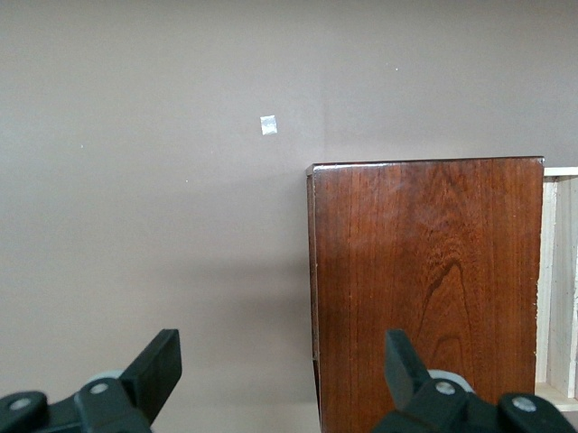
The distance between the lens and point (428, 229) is 389 mm.
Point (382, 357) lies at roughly 405 mm from the camera.
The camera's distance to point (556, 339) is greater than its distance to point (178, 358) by 332 mm.
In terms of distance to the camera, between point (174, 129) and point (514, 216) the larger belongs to point (174, 129).
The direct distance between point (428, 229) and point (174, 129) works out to 426 mm.
